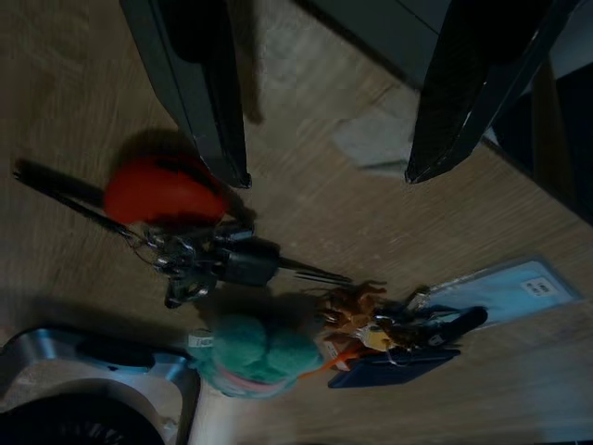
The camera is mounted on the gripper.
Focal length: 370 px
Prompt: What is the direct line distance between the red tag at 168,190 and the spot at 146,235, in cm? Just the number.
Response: 3.2

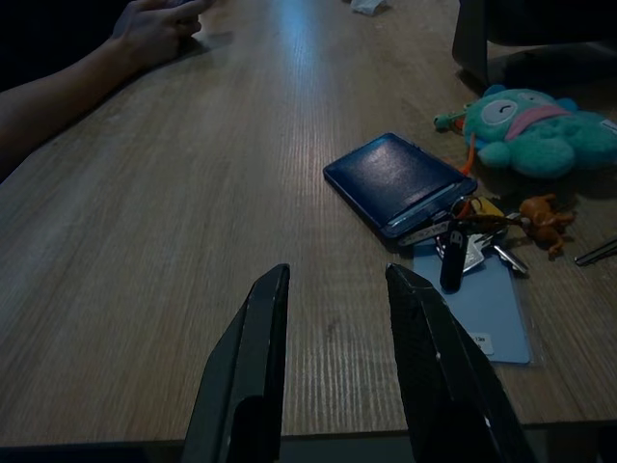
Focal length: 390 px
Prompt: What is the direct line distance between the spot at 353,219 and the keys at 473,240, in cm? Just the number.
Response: 7.8

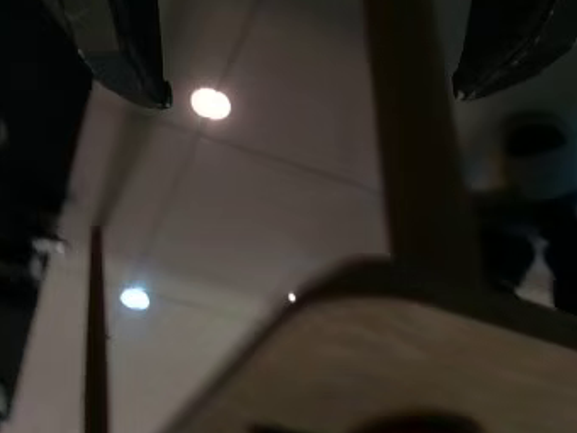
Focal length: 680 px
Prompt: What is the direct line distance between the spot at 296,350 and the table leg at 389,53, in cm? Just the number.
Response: 25.4

